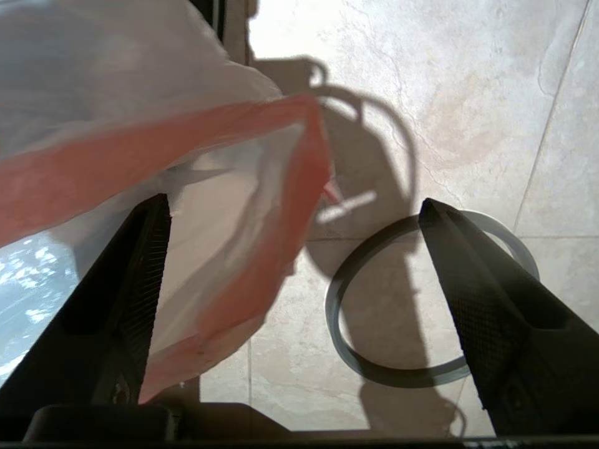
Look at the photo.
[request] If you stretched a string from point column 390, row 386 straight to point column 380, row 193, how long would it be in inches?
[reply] 11.8
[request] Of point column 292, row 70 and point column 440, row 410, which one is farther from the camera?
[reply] point column 440, row 410
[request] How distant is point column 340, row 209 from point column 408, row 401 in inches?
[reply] 13.0
